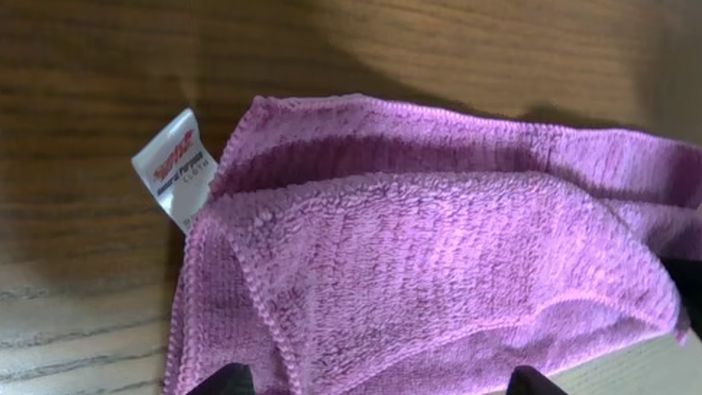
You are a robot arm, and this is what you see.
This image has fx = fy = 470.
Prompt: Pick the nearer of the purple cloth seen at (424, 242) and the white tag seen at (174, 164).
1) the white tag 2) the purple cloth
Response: 1) the white tag

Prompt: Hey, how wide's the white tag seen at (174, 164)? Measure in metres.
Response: 0.020 m

